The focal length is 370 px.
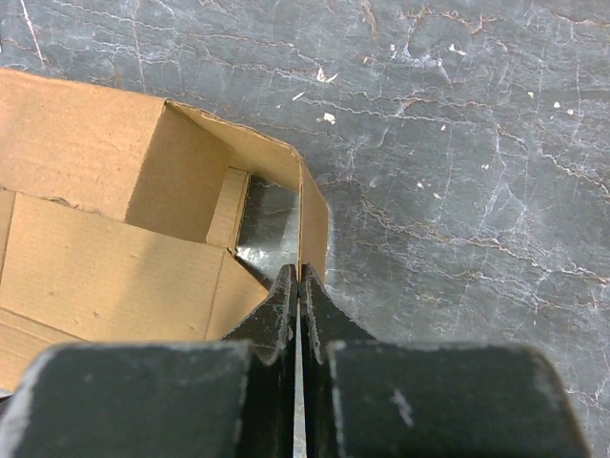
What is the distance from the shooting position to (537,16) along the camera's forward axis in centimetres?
18.9

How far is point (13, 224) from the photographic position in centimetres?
25.4

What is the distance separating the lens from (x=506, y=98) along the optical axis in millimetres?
193

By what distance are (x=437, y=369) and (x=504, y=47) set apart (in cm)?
21.4

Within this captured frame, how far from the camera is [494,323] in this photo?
197 mm

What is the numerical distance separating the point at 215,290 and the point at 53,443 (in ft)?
0.685

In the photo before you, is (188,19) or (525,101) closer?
(525,101)

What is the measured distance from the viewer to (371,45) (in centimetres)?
20.9

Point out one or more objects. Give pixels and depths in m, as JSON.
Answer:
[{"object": "box", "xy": [95, 258], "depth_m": 0.248}]

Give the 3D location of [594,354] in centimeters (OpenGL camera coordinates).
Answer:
(14.7, -6.3, -18.7)

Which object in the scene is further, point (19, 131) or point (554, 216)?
point (554, 216)

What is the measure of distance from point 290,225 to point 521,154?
0.131 meters

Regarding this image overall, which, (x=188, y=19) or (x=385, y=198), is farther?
(x=188, y=19)

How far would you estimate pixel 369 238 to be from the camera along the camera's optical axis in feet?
0.694

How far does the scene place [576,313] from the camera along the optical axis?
0.617 ft

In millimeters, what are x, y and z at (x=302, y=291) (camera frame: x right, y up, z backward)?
(0, -20, -120)

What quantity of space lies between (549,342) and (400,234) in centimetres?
9.4

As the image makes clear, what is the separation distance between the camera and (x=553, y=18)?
0.614 feet
